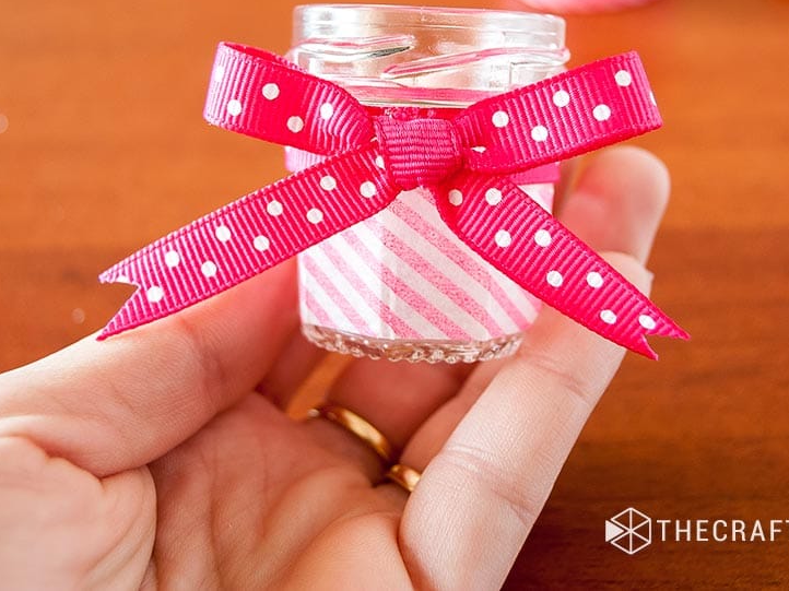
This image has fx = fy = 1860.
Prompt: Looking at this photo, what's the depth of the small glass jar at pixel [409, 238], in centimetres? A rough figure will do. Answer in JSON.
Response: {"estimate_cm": 27}

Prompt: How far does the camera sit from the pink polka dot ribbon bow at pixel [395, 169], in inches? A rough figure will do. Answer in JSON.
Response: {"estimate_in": 10}

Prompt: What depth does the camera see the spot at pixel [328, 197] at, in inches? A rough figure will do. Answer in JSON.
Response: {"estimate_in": 11}

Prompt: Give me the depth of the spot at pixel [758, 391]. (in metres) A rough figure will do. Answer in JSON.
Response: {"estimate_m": 0.29}

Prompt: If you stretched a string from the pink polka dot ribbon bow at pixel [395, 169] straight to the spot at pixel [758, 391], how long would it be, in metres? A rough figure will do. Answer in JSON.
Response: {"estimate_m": 0.07}

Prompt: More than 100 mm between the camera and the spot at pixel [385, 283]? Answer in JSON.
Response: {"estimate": true}

